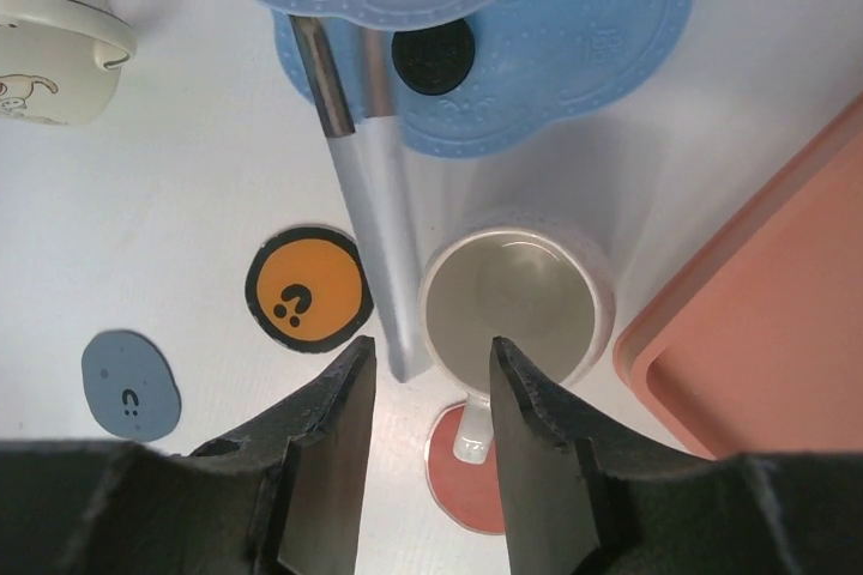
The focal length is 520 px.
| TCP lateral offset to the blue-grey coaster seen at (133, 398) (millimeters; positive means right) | -226 |
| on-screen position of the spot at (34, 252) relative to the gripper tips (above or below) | above |
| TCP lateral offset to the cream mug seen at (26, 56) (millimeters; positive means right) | -230 |
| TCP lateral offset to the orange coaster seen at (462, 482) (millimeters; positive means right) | 16 |
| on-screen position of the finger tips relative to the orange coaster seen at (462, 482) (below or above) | above |
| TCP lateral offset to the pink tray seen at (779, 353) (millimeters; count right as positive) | 177 |
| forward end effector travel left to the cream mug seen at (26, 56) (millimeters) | 202 |
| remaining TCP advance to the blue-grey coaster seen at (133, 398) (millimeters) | 95 |
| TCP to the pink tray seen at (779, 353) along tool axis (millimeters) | 58 |
